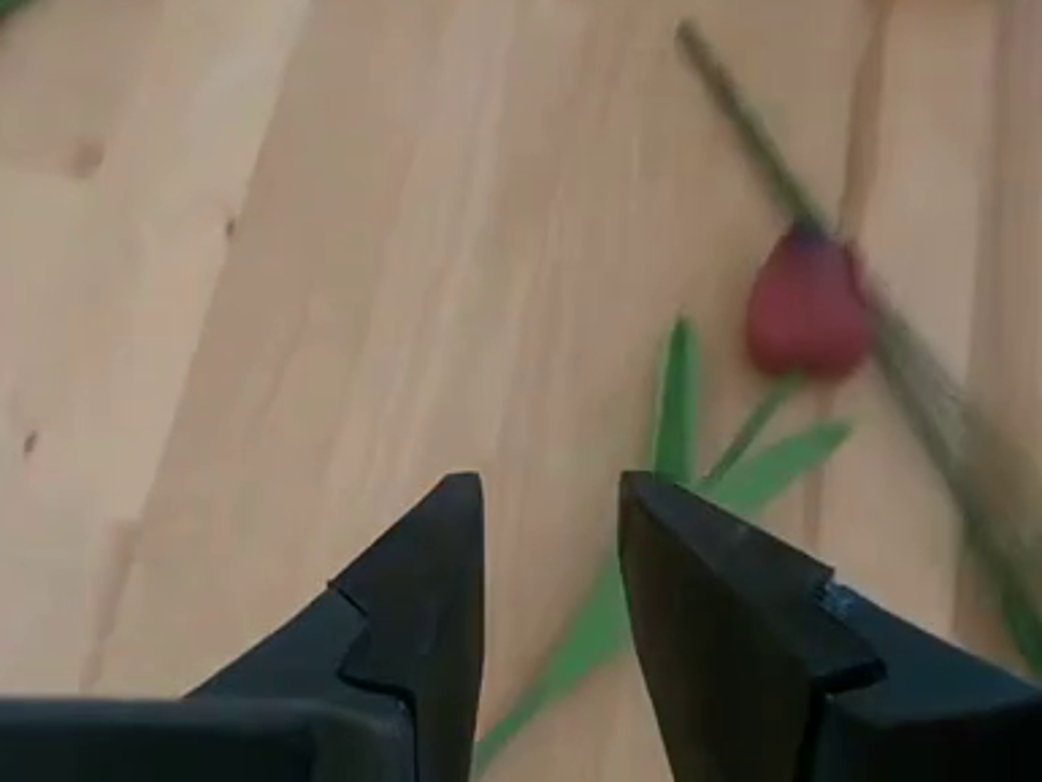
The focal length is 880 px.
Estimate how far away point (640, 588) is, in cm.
9.6
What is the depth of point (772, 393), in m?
0.27
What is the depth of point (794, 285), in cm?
25.2
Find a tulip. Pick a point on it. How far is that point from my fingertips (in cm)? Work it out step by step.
Where the fingertips would meet: at (546, 525), depth ≈ 11.0 cm
Tulip: at (810, 312), depth ≈ 24.8 cm
Ahead = object depth − fingertip depth = 24.8 − 11.0 = 13.8 cm
Right of the fingertips ≈ 8.8 cm
Down from the fingertips ≈ -3.6 cm
Straight-line distance = √(ahead² + right² + down²) = √(13.8² + 8.8² + (-3.6)²) = 16.8 cm
